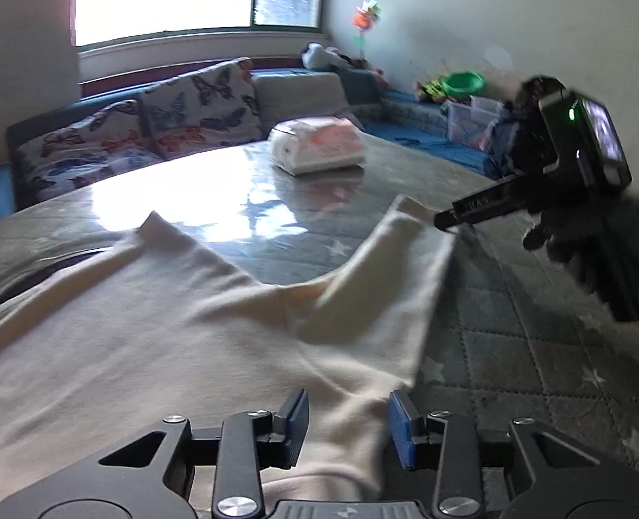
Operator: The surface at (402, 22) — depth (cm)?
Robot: around 231.4 centimeters
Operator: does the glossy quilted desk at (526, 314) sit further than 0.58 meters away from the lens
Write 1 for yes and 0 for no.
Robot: 0
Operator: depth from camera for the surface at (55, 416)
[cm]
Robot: around 17.3 centimeters
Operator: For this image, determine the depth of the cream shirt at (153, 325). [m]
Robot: around 0.246 meters
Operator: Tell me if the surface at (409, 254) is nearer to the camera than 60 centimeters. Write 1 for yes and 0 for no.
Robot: 1
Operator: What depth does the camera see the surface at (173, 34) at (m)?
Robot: around 2.243 meters
